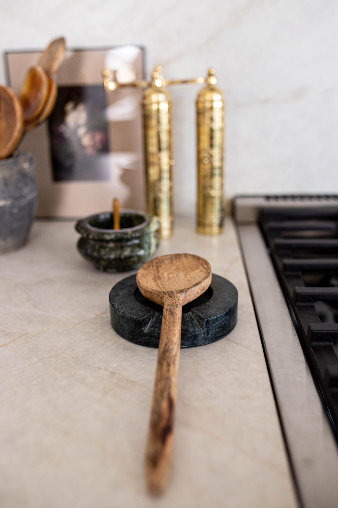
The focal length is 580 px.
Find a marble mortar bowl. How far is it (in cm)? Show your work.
Location: (118, 240)
Endpoints: (78, 243), (158, 236)
Span in the image = sqrt((158 - 78)^2 + (243 - 236)^2) = 80 px
Real span: about 9.4 cm
Distance from the camera = focal length * real span / span in the image = 580 * 9.4 / 80 = 68.2 cm
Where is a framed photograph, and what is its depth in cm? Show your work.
Location: (87, 133)
Endpoints: (87, 49), (88, 214)
Span in the image = sqrt((88 - 87)^2 + (214 - 49)^2) = 165 px
Real span: about 24.4 cm
Distance from the camera = focal length * real span / span in the image = 580 * 24.4 / 165 = 85.8 cm
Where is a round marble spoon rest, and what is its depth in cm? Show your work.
Location: (194, 314)
Endpoints: (111, 315), (237, 313)
Span in the image = sqrt((237 - 111)^2 + (315 - 313)^2) = 126 px
Real span: about 12.2 cm
Distance from the camera = focal length * real span / span in the image = 580 * 12.2 / 126 = 56.2 cm
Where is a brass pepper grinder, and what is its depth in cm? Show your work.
Location: (157, 143)
Endpoints: (155, 67), (166, 238)
Span in the image = sqrt((166 - 155)^2 + (238 - 67)^2) = 171 px
Real span: about 22.8 cm
Distance from the camera = focal length * real span / span in the image = 580 * 22.8 / 171 = 77.3 cm
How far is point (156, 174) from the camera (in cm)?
78.5
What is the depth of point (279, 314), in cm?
60.3
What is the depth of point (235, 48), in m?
0.818
